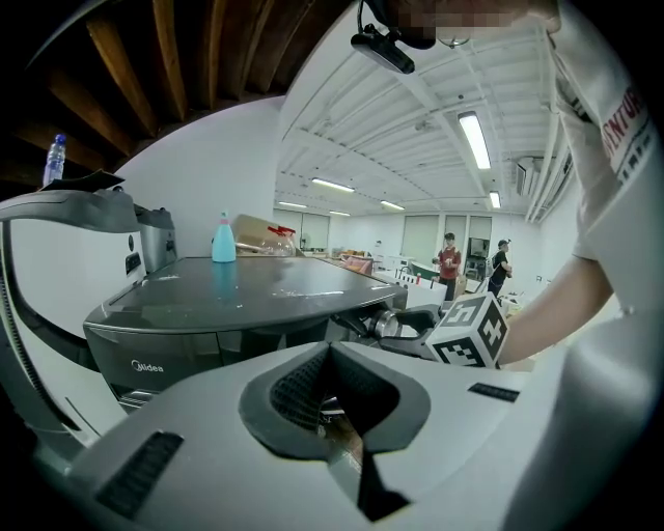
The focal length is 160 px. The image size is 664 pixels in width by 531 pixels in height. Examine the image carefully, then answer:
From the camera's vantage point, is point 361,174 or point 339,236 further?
point 339,236

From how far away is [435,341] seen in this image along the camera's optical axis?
154 mm

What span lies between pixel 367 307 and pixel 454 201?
17.339ft

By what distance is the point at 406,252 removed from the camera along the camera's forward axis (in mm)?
4868

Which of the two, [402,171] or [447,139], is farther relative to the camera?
[402,171]

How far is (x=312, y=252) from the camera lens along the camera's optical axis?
579.7 centimetres

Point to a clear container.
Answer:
[272,242]

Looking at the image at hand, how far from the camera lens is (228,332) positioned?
0.492ft

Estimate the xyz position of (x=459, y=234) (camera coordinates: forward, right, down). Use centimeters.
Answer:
(411.2, 415.7, -99.3)

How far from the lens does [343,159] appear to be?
8.246ft

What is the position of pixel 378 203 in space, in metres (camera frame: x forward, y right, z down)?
(4.735, 1.596, -2.008)

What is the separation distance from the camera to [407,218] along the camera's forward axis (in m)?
4.746

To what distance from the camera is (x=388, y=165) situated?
284.0 cm

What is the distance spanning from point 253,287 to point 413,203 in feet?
17.410

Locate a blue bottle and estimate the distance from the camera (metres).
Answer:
(223, 242), 0.470 metres

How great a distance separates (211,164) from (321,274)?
1.543 m

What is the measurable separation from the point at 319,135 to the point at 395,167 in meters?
1.777

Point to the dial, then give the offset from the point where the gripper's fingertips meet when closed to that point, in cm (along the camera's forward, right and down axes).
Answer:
[389,325], offset (17.7, 11.2, 6.4)

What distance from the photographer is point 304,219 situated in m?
5.775

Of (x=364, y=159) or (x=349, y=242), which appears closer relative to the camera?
(x=364, y=159)
